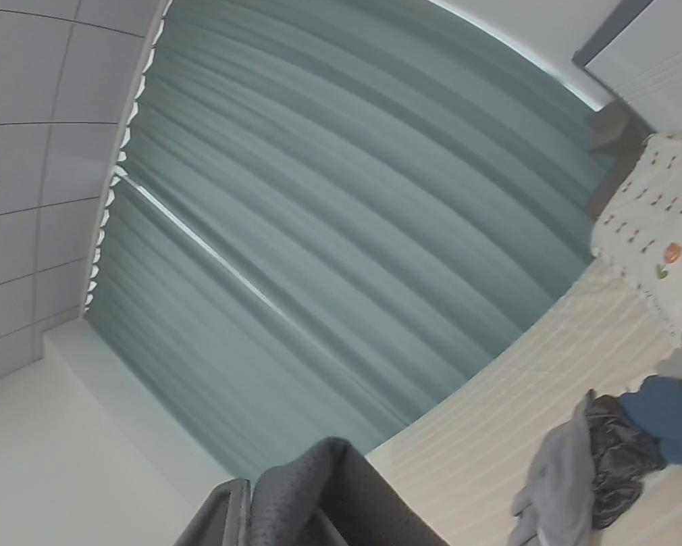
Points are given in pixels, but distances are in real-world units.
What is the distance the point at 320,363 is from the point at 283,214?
87.0 centimetres

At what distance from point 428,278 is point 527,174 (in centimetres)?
63.1

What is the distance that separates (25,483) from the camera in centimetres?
169.6

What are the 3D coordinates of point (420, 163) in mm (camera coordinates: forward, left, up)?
(1562, -363, 483)

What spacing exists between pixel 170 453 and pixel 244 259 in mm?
1830

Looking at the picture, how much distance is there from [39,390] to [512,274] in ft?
12.102

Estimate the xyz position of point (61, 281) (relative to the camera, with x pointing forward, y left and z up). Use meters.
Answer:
(2.301, 2.307, -0.035)

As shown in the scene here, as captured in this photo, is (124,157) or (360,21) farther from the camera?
(124,157)

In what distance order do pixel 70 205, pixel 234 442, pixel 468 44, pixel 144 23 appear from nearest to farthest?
pixel 468 44, pixel 144 23, pixel 70 205, pixel 234 442

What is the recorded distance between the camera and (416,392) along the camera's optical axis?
1.835 meters

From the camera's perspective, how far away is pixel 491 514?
2.191ft

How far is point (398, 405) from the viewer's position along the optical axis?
188.9 cm

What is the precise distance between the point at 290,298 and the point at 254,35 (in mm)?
1441

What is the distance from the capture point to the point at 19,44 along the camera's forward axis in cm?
106.5

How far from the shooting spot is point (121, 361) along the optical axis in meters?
2.721

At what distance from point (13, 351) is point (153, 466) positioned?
5.477 ft

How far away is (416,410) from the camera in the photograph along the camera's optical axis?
1.859 metres

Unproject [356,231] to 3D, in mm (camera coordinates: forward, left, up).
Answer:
(1733, -80, 201)

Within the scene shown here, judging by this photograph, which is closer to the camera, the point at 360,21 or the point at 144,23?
the point at 360,21

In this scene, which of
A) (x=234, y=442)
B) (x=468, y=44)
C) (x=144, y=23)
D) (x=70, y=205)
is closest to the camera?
(x=468, y=44)

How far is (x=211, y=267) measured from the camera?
82.20 inches

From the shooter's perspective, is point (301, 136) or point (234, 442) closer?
point (301, 136)

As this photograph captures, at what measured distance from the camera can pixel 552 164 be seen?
1.391 meters
